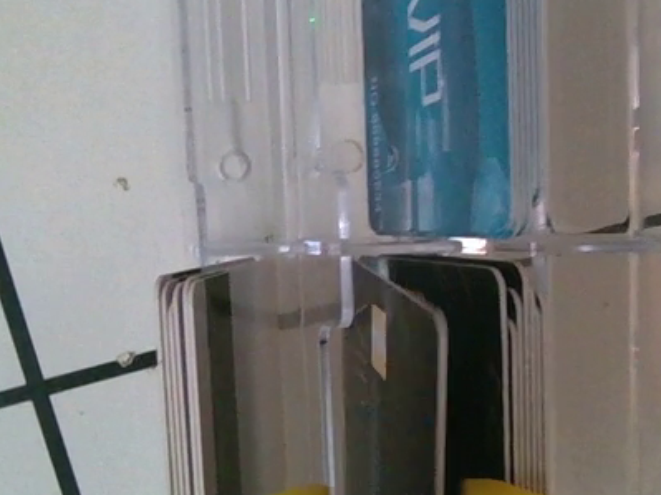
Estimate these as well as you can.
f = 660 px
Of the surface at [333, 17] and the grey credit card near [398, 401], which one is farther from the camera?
surface at [333, 17]
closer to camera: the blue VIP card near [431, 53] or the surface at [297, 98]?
blue VIP card near [431, 53]
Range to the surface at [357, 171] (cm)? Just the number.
16.0
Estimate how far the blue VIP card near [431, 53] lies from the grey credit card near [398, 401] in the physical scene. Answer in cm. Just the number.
5.3
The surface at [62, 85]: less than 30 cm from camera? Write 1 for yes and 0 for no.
1
